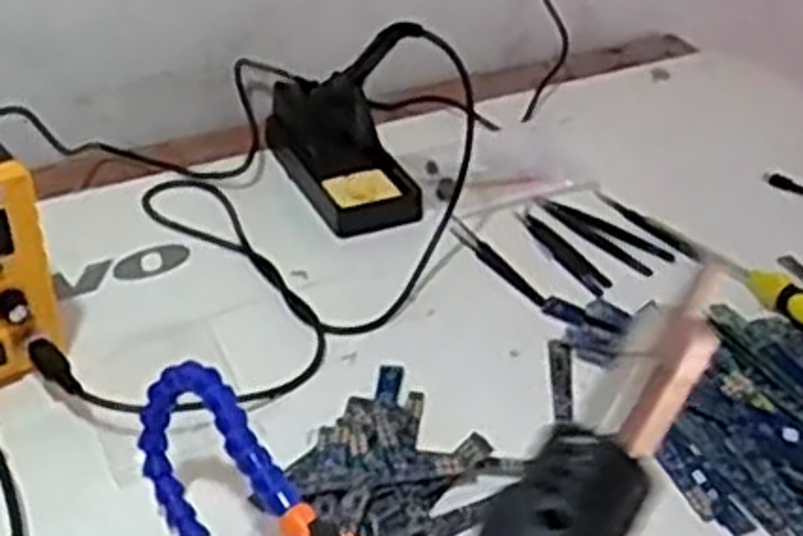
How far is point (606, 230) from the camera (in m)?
0.832
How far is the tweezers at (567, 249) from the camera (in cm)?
83.0
